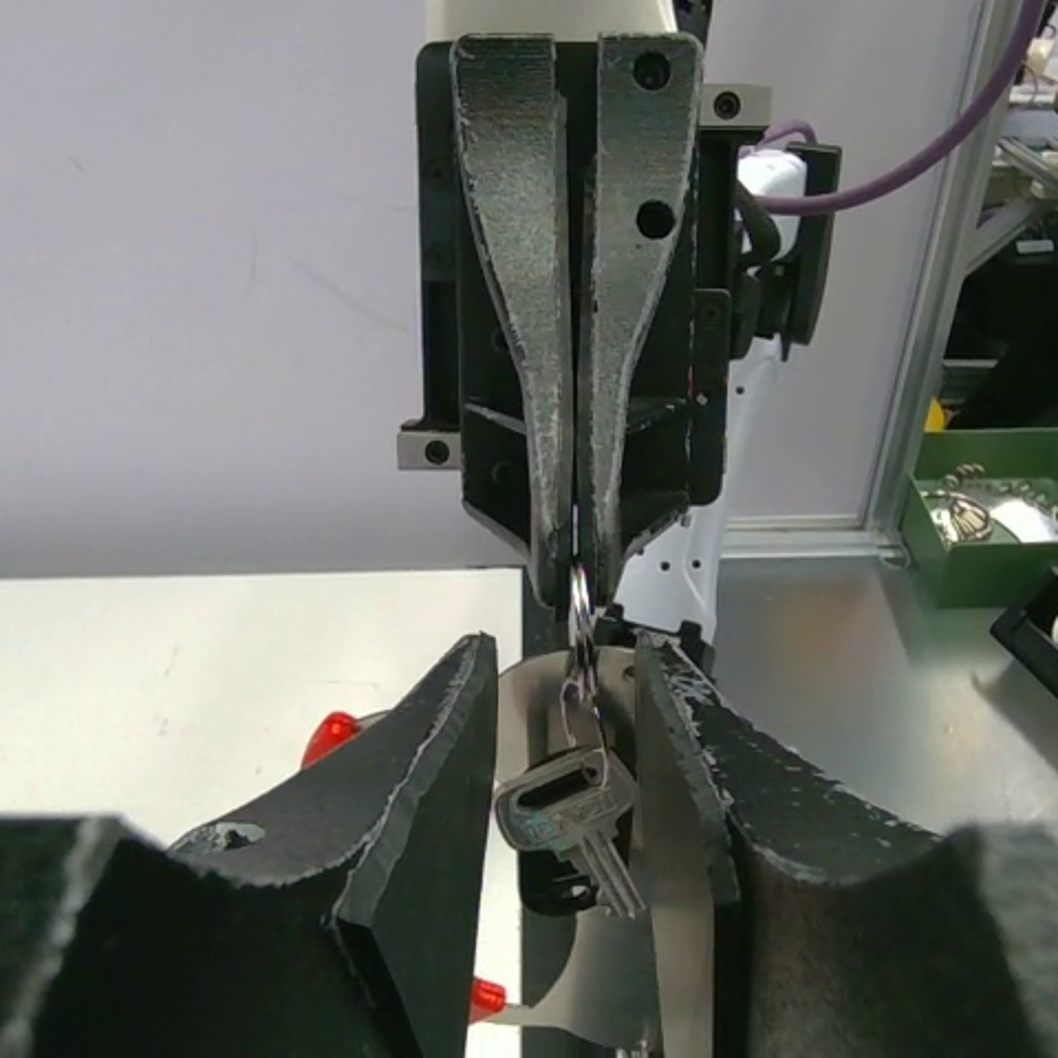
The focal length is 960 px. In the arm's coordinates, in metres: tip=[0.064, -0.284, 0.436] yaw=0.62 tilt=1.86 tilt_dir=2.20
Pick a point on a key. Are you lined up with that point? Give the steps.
Key: at (565, 803)
Spot straight below the gripper: (569, 794)
Error right in the image ≈ 0.000 m
Error up in the image ≈ 0.000 m
Image right, in the arm's axes = (cos(yaw), sin(yaw)) = (cos(0.62), sin(0.62)) = (0.814, 0.581)
Image up, in the arm's axes = (-sin(yaw), cos(yaw)) = (-0.581, 0.814)
Move = error right × image right + error up × image up = 0.000 × (0.814, 0.581) + 0.000 × (-0.581, 0.814) = (0.000, 0.000) m
Target = tip + move = (0.064, -0.284) + (0.000, 0.000) = (0.064, -0.284) m
Distance to move = √(0.000² + 0.000²) = 0.000 m
Lined up (within 0.02 m)? 0.000 < 0.02, so yes
